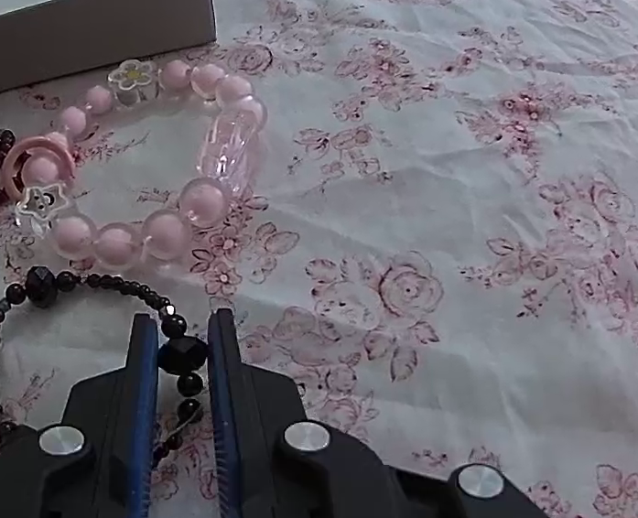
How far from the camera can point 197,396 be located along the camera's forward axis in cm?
12.2

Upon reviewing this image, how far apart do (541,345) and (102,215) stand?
0.128 metres

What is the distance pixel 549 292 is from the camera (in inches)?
5.71

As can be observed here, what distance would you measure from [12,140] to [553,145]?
18.5 centimetres

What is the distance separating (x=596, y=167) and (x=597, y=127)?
20 millimetres

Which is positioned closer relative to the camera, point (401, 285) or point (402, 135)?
point (401, 285)

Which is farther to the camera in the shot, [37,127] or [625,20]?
[625,20]

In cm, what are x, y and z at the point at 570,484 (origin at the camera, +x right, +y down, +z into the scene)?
(6.1, 5.3, 11.6)

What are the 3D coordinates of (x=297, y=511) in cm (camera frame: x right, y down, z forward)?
(-0.1, 3.3, 6.9)

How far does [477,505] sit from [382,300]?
0.080 meters

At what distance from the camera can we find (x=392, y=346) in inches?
5.38

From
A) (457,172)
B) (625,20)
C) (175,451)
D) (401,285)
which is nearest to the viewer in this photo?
(175,451)

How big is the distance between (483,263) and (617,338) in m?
0.044

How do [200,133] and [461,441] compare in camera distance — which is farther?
[200,133]

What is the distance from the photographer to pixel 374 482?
0.070 meters

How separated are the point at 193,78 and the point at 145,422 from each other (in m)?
0.138

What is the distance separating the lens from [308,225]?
0.157 metres

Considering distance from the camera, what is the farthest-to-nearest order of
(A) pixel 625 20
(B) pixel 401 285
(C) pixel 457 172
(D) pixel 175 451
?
(A) pixel 625 20, (C) pixel 457 172, (B) pixel 401 285, (D) pixel 175 451

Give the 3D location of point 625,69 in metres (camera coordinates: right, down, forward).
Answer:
(0.135, -0.073, 0.205)

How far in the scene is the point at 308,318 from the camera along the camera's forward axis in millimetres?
140

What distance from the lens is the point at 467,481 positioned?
0.234 feet

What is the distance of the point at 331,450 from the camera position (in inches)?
2.98

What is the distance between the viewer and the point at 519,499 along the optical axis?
0.069 meters
